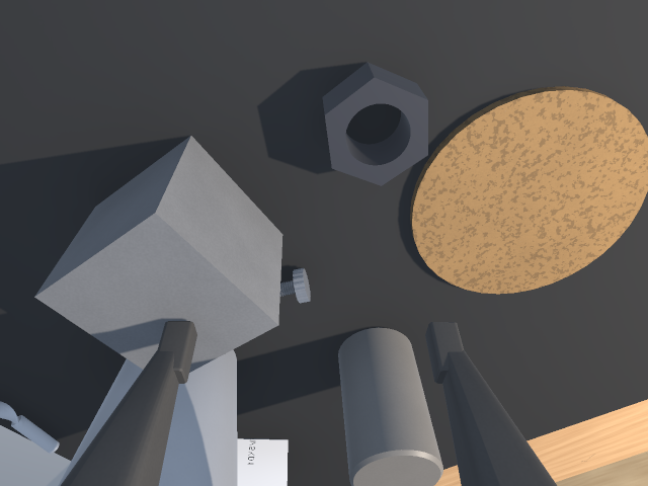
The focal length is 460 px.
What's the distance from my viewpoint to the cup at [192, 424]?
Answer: 6.8 inches.
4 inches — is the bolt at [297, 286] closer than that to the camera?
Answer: No.
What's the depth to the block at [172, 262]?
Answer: 5.1 inches.
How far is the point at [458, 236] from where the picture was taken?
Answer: 7.4 inches.
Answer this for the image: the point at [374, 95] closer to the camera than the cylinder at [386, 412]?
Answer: Yes.
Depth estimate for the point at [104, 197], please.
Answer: 6.9 inches.
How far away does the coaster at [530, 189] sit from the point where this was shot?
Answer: 6.9 inches.
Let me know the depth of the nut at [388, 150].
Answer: 6.2 inches.
